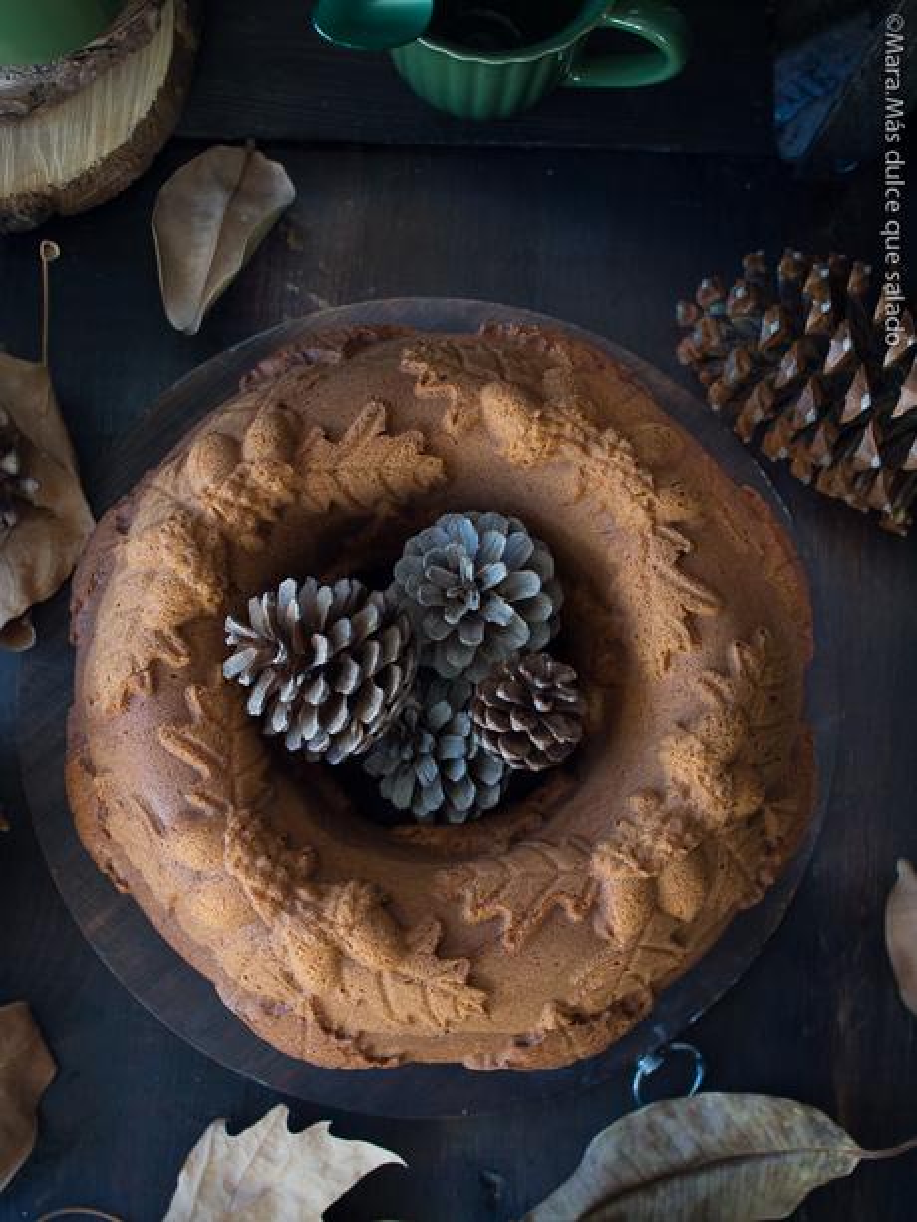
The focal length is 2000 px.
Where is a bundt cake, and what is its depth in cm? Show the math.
Location: (565, 838)
Endpoints: (427, 335), (469, 1065)
Size in the image = √((469 - 427)² + (1065 - 335)²) = 731 px
True size ≈ 23.1 cm
Distance = focal length × true size / size in the image = 2000 × 23.1 / 731 = 63.2 cm
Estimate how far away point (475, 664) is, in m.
0.675
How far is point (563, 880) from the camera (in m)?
0.623
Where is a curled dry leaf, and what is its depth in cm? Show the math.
Location: (270, 1173)
Endpoints: (176, 1189), (395, 1155)
Size in the image = √((395 - 176)² + (1189 - 1155)²) = 222 px
True size ≈ 7.8 cm
Distance = focal length × true size / size in the image = 2000 × 7.8 / 222 = 70.3 cm
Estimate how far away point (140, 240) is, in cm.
76.2
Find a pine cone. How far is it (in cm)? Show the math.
Location: (323, 664)
Endpoints: (226, 622), (405, 698)
Size in the image = √((405 - 226)² + (698 - 622)²) = 194 px
True size ≈ 6.3 cm
Distance = focal length × true size / size in the image = 2000 × 6.3 / 194 = 64.9 cm
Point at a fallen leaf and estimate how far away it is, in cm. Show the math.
Location: (214, 226)
Endpoints: (168, 317), (254, 148)
Size in the image = √((254 - 168)² + (317 - 148)²) = 190 px
True size ≈ 7.1 cm
Distance = focal length × true size / size in the image = 2000 × 7.1 / 190 = 74.7 cm
